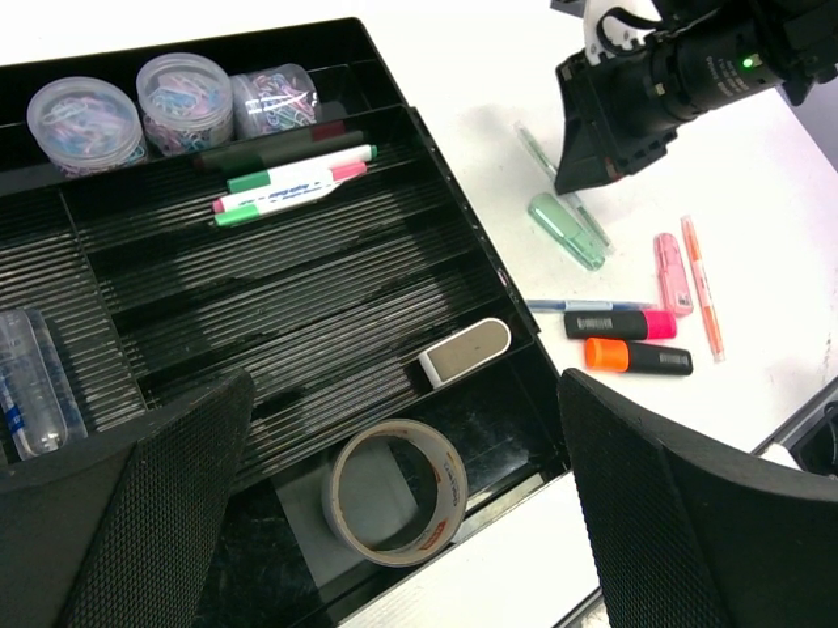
how far do I still have to push forward to be even with the tape roll
[1] 73 millimeters [2] 121 millimeters
Answer: 1
how far is the pink cap near (x=661, y=326) in front of gripper along the direction its pointing
[1] 211 millimeters [2] 342 millimeters
Answer: 1
Given the gripper's current pointing direction, how far ahead of the fingertips is the pink highlighter?
[1] 291 millimeters [2] 134 millimeters
Answer: 1
Which way to the pink highlighter from the tool tip, left or right?
[1] left [2] right
Answer: 2
what sideways move puts the gripper in line with the tape roll?
Answer: Right by 19 millimeters.
State whether the pink cap near (x=661, y=326) appears left or right of the gripper.
[1] right [2] left
Answer: 1
